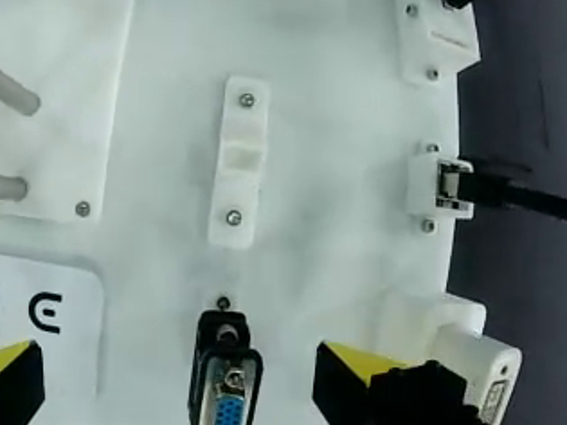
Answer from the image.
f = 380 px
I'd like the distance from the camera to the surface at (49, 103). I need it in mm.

Somewhere near 107 mm.

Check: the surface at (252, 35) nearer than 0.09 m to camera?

No

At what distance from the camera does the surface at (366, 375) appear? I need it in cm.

It's 8.3 cm away.

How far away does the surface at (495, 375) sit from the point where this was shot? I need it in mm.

90 mm.

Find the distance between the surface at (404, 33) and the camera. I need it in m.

Depth: 0.140 m.

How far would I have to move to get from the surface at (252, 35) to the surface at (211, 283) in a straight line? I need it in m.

Around 0.091 m.

